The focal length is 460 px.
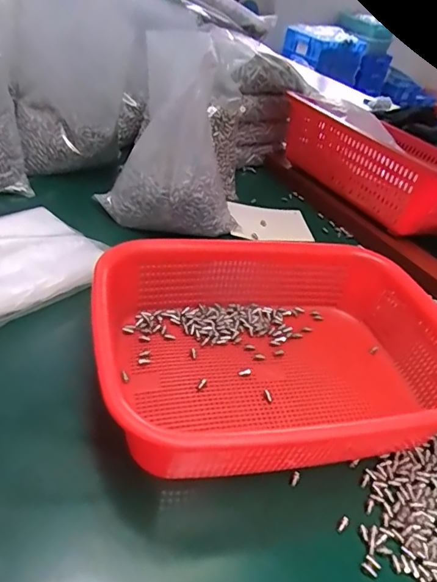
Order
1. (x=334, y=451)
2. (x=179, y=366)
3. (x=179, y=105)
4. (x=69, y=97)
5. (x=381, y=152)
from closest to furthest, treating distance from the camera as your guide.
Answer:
1. (x=334, y=451)
2. (x=179, y=366)
3. (x=179, y=105)
4. (x=69, y=97)
5. (x=381, y=152)

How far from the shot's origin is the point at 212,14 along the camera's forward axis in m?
0.68

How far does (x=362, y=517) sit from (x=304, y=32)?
2358 millimetres

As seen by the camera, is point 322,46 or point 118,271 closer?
point 118,271

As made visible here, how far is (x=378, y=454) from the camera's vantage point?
0.35 metres

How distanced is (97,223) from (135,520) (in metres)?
0.48

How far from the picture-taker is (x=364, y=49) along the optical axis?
235.5 centimetres

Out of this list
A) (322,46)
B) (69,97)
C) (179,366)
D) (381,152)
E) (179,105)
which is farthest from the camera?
(322,46)

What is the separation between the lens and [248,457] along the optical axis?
0.33m

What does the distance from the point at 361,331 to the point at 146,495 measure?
0.853ft

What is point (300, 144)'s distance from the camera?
26.53 inches

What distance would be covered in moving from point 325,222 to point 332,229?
18 mm

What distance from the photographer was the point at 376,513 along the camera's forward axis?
1.032ft

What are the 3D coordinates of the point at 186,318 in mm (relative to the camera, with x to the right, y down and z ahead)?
(-29, 25, 421)

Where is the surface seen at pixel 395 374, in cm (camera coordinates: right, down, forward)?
(16.1, 7.6, 42.0)

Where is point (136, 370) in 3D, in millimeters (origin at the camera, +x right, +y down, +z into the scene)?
(-66, 63, 370)

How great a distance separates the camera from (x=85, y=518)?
0.977 ft

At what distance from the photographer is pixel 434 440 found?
371mm

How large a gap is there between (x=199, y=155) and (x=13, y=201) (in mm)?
230

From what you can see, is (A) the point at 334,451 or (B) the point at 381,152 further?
(B) the point at 381,152

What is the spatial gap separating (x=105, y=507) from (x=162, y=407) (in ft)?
0.26

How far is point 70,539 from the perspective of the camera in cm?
29.0

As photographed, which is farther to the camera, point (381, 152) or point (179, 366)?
point (381, 152)
